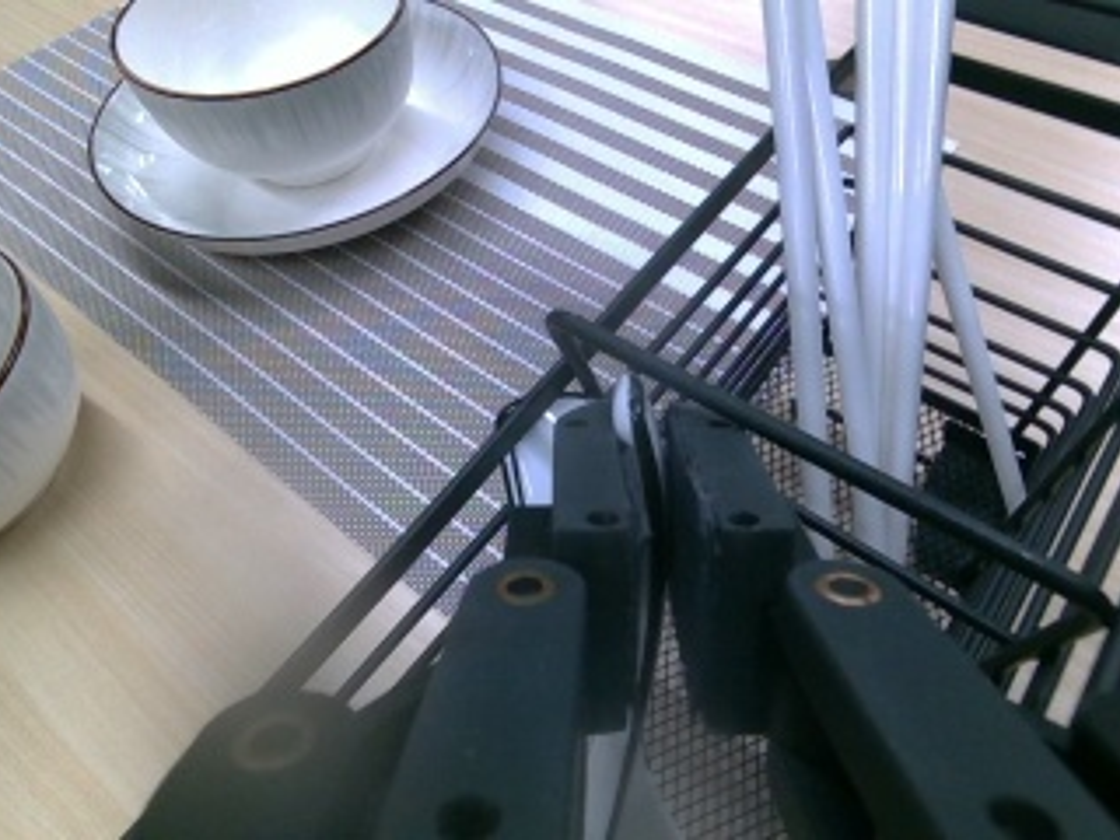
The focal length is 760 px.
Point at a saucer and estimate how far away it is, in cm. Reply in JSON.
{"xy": [239, 215], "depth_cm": 33.1}
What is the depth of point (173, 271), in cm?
32.3
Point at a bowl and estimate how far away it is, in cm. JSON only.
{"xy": [302, 120], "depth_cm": 27.9}
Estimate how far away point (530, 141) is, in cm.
35.9
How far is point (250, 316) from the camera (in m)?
0.306
